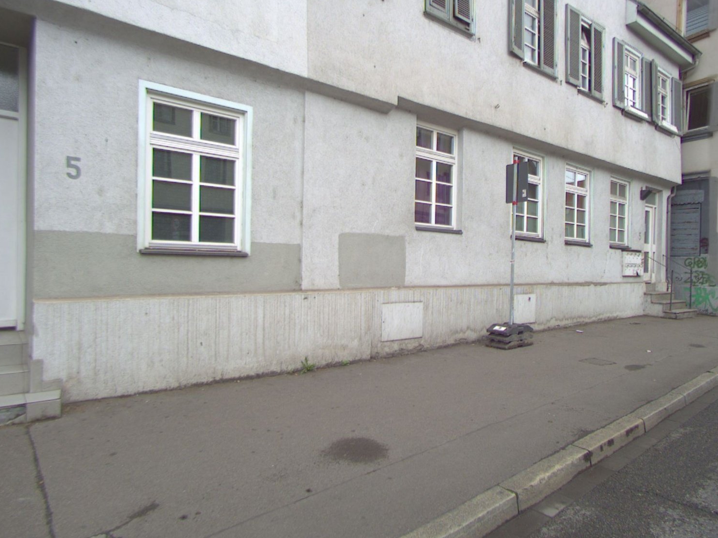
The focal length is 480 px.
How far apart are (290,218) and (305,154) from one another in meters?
0.81

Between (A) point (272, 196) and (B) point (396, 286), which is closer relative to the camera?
(A) point (272, 196)

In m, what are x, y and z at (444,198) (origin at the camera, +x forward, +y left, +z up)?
(8.19, -1.48, 1.17)

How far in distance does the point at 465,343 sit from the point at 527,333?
1.05 metres

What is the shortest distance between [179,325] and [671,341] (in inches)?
319

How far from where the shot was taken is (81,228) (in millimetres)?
4647

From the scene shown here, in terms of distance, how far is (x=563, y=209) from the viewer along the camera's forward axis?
9897 millimetres

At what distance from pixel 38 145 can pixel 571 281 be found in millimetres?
9392

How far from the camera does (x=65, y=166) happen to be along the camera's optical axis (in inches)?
180

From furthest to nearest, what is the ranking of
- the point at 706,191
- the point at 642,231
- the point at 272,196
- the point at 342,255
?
the point at 706,191
the point at 642,231
the point at 342,255
the point at 272,196

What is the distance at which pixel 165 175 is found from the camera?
205 inches

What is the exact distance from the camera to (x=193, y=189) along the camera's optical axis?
5318mm

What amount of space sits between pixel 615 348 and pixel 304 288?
5.14 meters

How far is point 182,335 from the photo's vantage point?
16.6 feet

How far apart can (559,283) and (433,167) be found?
399 centimetres

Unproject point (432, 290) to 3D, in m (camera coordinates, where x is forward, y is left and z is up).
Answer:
(7.35, -1.13, -0.31)

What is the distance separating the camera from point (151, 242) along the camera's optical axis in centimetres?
511

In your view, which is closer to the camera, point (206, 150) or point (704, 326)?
point (206, 150)

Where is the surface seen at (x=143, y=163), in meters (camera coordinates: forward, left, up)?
(4.98, 2.19, 1.03)

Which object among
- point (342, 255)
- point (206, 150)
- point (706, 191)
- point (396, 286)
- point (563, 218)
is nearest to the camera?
point (206, 150)

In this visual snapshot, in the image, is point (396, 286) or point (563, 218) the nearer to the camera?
point (396, 286)

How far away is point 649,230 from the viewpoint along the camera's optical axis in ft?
43.6

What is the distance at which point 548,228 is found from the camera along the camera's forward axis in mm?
9624
